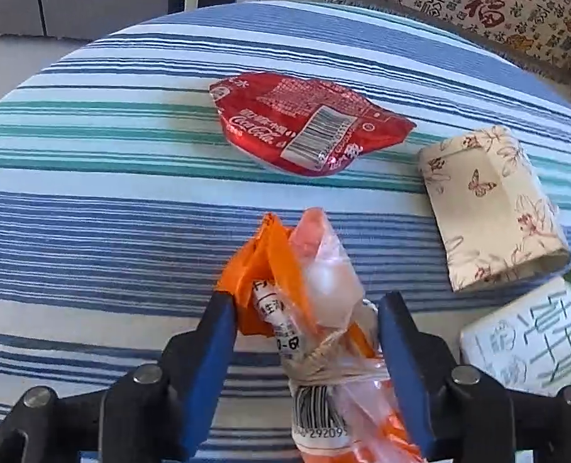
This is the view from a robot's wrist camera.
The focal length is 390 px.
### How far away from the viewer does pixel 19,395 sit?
4.4 in

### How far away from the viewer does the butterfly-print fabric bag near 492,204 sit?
6.5 in

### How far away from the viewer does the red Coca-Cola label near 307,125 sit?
6.6 in

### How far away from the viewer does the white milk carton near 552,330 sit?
4.6 in

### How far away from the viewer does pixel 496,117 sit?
9.8 in

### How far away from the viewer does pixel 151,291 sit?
5.7 in

